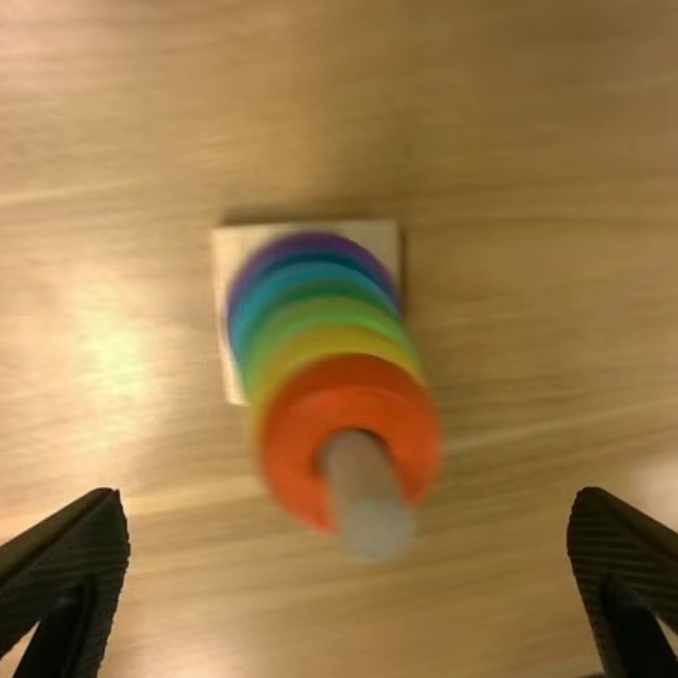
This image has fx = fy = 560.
The real-world width of the round peg at 370,516 is close to 14 mm.
Relative to the camera, the round peg at 370,516 sits at a depth of 100 mm.
